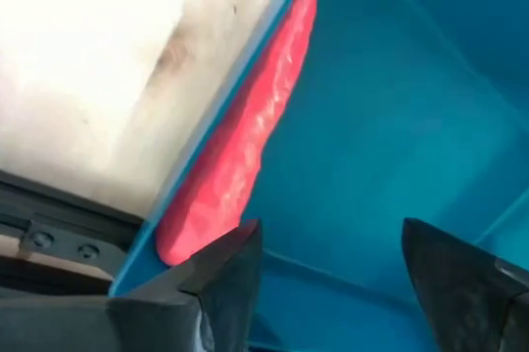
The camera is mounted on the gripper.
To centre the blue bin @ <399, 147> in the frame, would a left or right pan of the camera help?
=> right
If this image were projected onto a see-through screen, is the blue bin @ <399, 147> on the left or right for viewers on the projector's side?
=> right
